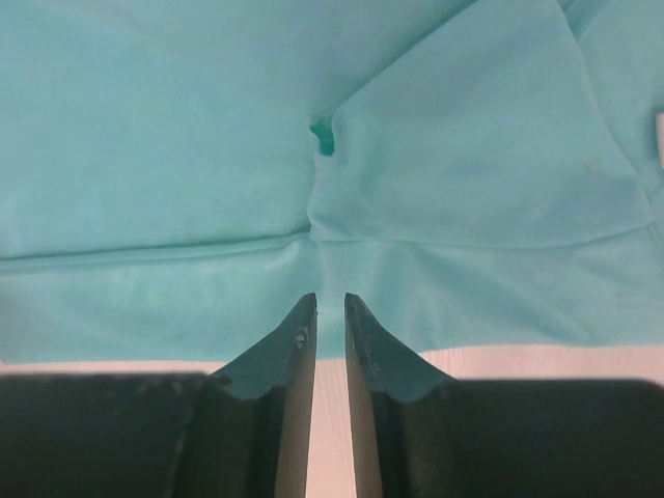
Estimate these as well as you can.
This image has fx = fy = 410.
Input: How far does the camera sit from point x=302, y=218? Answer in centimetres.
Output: 27.4 centimetres
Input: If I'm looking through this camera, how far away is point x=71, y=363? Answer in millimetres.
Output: 399 millimetres
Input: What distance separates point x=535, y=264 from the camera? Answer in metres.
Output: 0.242 metres
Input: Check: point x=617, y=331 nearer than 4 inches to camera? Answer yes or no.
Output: No
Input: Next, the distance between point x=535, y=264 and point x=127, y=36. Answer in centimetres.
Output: 28.8 centimetres
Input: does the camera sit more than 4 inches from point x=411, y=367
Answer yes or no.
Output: No
